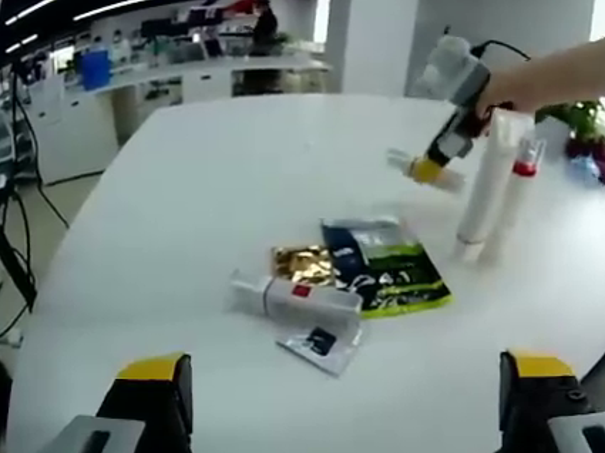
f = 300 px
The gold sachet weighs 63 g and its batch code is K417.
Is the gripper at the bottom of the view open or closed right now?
It's open.

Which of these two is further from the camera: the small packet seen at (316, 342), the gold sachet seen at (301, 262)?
The gold sachet.

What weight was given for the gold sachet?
63 g

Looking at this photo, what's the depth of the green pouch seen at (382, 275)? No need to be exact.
Approximately 31 cm.

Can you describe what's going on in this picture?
Several tubes, bottles and packets are on a white table, with a hand holding a dark device on the right and a busy room in the background.

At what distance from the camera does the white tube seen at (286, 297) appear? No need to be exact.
Approximately 25 cm.

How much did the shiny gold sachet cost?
I can't tell its price from the photo.

